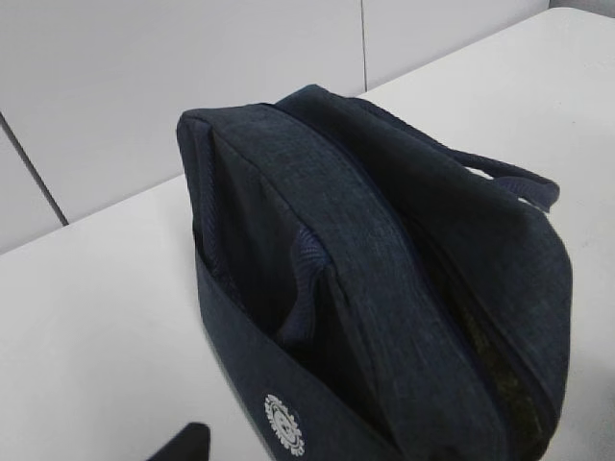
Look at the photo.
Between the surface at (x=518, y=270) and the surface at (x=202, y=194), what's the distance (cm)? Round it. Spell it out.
Eighteen centimetres.
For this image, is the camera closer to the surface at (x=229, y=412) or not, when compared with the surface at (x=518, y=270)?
No.
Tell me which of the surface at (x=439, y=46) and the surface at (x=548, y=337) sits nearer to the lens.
The surface at (x=548, y=337).
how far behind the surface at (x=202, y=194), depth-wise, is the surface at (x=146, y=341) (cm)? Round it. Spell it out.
Eleven centimetres.
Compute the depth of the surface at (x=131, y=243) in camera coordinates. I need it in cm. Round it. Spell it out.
Forty-six centimetres.
